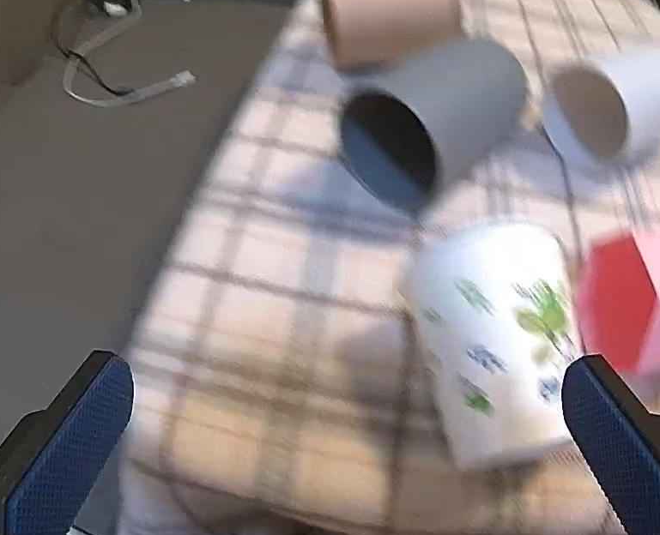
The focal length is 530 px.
If I'm looking through this camera, how far away is the tan cup located at [387, 8]? Give it in centimeters. Round it.
31 centimeters from the camera.
Which one is closer up, pixel [126, 191] or the plaid-covered table located at [280, 273]?
The plaid-covered table located at [280, 273] sits closer.
Which is nearer to the camera, would you say: pixel [345, 183] or pixel [456, 386]?
Pixel [456, 386], it seems.
